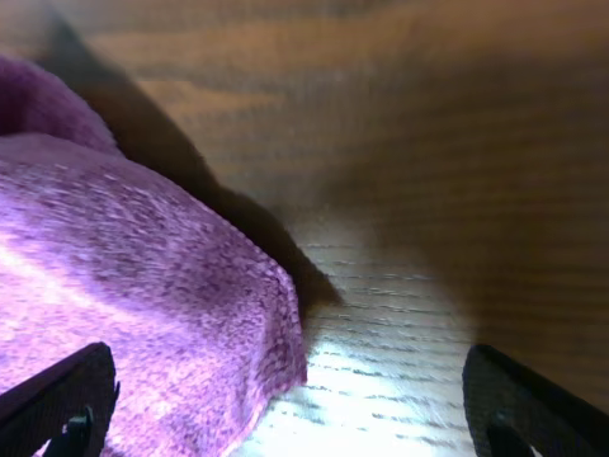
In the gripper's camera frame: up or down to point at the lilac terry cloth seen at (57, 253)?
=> Up.
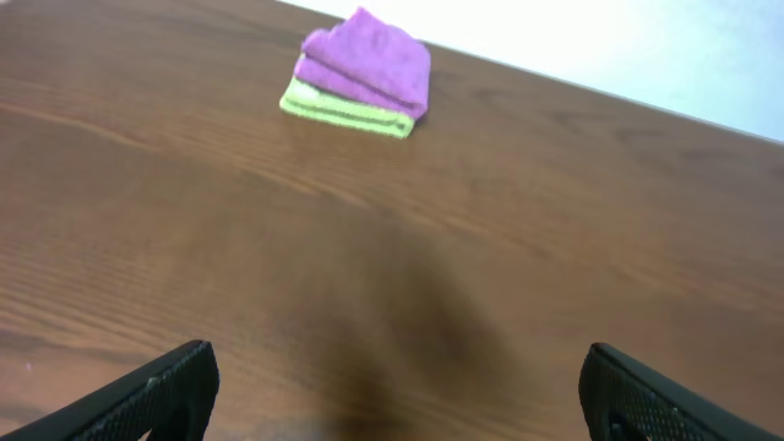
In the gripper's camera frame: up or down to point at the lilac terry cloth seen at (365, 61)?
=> Up.
